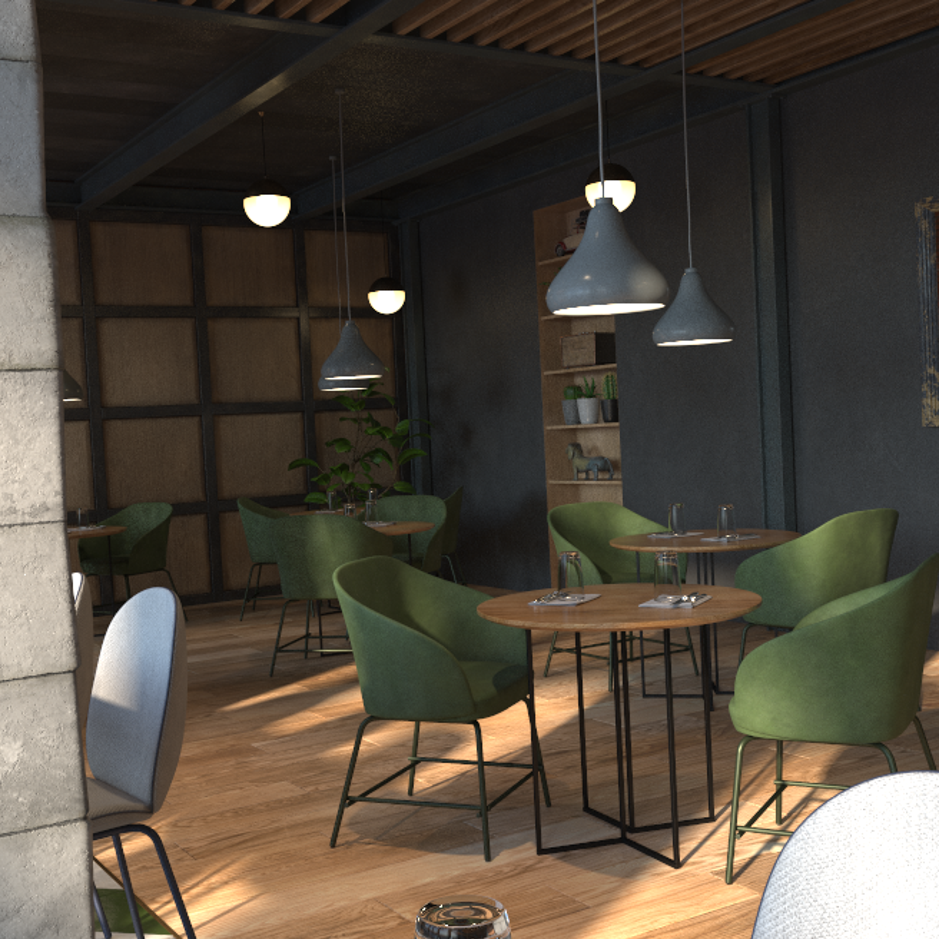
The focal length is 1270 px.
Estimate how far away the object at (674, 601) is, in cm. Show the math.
Edges: (640, 604), (710, 599)
Physical span ~ 19.8 cm
Apparent span = sqrt((710 - 640)**2 + (604 - 599)**2) = 70 px
Distance = focal length * physical span / apparent span = 1270 * 19.8 / 70 = 359.2 cm
